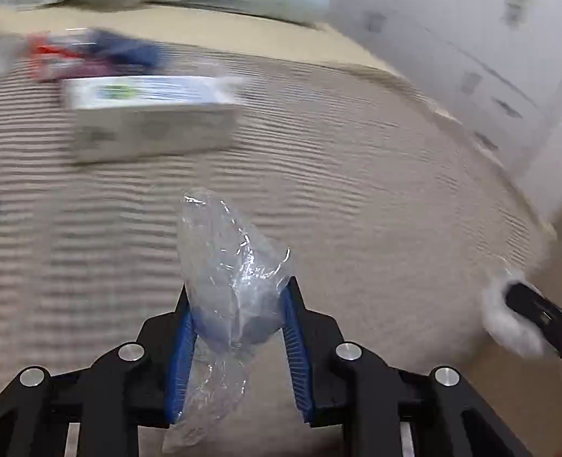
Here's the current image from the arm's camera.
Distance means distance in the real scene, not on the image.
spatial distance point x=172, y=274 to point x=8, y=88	39.8 cm
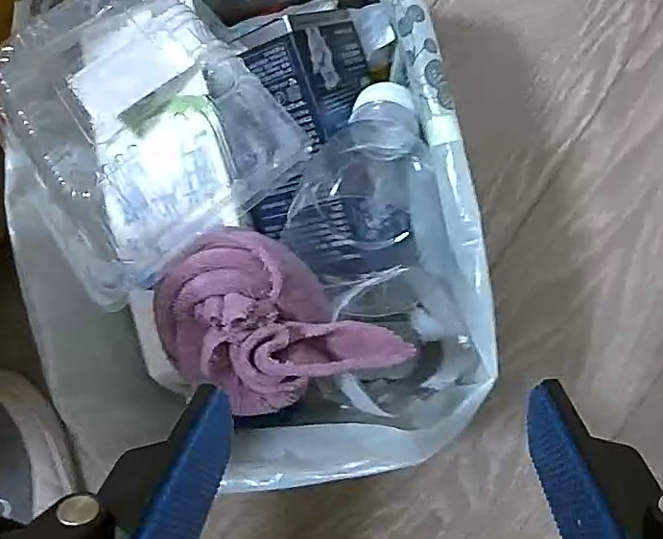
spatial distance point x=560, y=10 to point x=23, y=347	53.1 cm
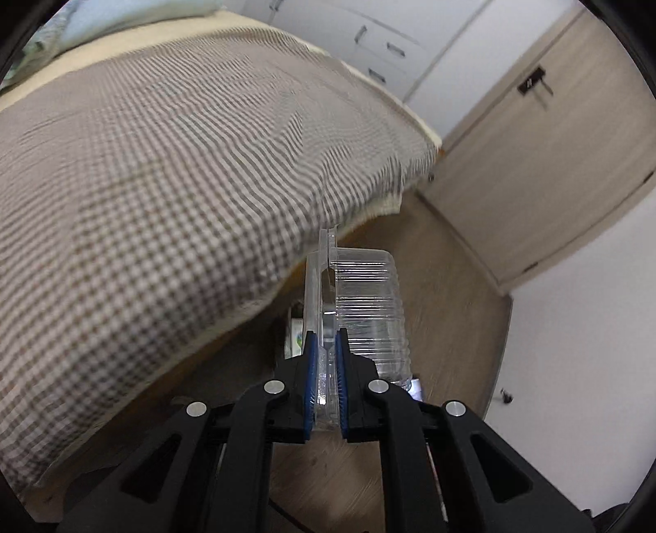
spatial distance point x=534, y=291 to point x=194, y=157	160.0 cm
